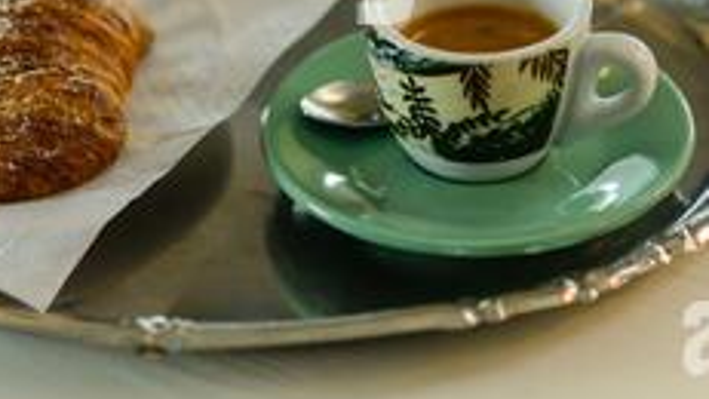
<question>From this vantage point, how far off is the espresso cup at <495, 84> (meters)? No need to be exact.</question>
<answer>around 0.96 m</answer>
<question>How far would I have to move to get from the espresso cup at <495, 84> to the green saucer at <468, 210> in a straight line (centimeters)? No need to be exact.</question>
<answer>around 4 cm</answer>
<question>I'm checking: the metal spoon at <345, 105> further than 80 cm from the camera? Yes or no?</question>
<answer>yes</answer>
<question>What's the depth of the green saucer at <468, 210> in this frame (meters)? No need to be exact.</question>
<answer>around 0.97 m</answer>
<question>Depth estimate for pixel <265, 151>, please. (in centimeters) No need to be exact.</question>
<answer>around 100 cm</answer>
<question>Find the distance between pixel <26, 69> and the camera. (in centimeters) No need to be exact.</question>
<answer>around 100 cm</answer>
